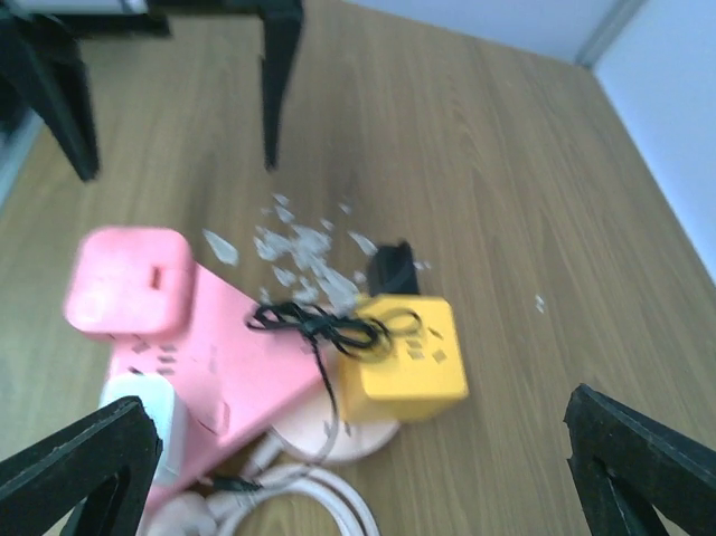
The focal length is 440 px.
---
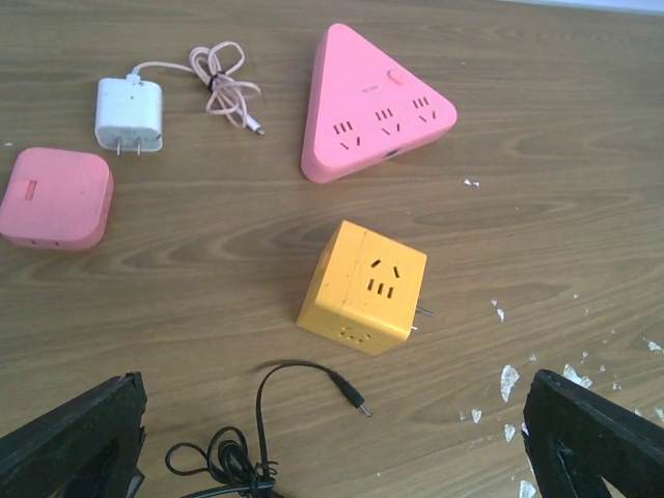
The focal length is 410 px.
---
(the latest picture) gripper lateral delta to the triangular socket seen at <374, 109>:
34 mm to the right
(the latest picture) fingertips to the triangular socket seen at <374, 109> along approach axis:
276 mm
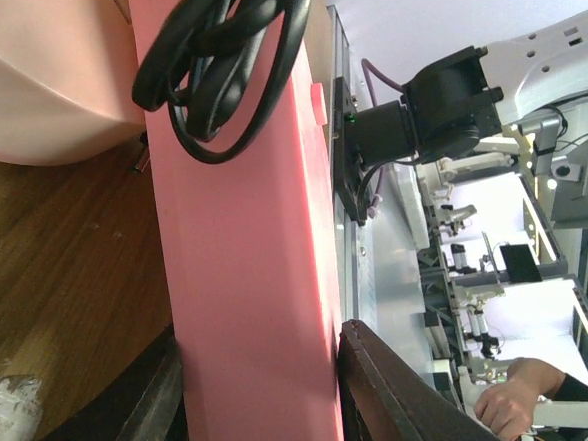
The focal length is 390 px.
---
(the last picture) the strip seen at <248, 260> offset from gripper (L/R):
4 mm to the left
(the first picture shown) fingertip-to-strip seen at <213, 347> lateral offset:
82 mm to the left
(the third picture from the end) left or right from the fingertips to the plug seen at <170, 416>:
Left
